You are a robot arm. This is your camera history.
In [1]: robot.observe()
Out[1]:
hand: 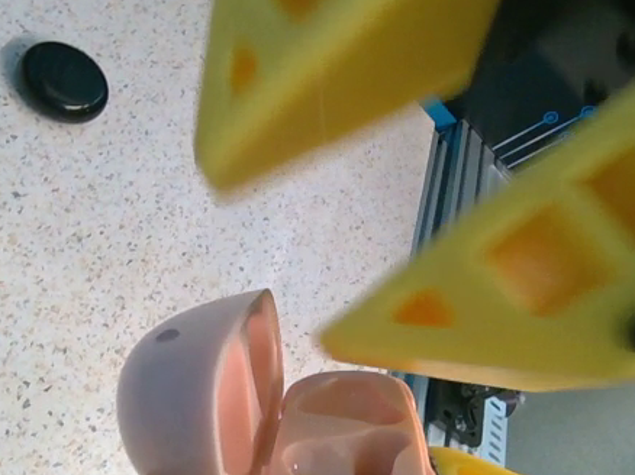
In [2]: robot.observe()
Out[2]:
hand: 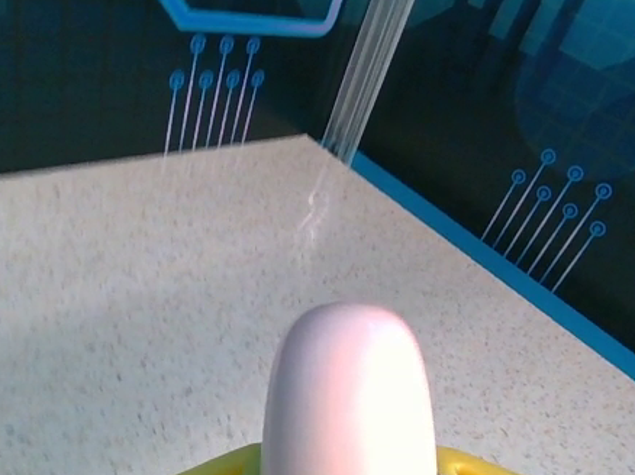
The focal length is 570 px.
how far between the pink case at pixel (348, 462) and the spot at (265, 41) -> 645 mm
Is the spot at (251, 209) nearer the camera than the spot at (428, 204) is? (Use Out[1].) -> Yes
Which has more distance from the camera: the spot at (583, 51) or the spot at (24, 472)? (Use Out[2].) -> The spot at (583, 51)
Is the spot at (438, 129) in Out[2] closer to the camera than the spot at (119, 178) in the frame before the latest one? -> No
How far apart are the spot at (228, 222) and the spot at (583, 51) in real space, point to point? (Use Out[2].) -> 415 mm
